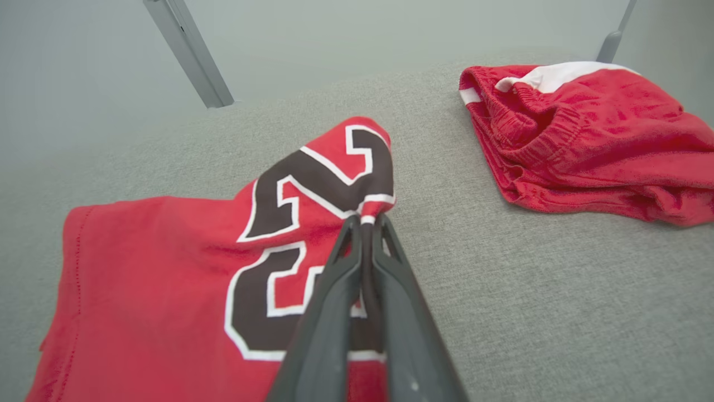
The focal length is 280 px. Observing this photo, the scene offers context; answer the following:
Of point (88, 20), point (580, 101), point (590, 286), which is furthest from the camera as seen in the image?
point (88, 20)

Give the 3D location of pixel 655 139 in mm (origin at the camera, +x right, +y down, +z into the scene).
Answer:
(179, -36, 157)

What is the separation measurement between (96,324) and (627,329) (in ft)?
0.955

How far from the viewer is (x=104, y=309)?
0.155 m

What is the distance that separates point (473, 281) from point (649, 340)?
87 millimetres

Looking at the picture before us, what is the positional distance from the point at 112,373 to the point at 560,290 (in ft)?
0.814

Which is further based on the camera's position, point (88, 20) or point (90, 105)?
point (90, 105)

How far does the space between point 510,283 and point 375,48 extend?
1.939 feet

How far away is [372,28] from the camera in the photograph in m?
0.576

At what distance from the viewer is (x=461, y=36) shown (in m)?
0.606

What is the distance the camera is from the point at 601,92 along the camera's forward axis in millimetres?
208

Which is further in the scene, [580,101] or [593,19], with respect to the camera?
[593,19]

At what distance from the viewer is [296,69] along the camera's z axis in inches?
24.47

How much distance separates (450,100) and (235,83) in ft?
1.769

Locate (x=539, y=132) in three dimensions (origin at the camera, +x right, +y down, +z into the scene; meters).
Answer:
(0.121, -0.044, 0.180)

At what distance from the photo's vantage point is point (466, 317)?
148 millimetres

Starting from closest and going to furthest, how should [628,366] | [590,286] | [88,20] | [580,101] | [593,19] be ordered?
[628,366] → [590,286] → [580,101] → [88,20] → [593,19]

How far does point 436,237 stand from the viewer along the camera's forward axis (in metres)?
0.180

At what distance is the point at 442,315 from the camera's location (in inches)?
5.91

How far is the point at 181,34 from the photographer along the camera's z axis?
21.57 inches

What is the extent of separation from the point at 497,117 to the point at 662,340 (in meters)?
0.157

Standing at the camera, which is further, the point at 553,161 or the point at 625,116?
the point at 625,116

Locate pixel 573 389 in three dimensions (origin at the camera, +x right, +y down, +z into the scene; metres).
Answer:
(0.101, 0.088, 0.122)
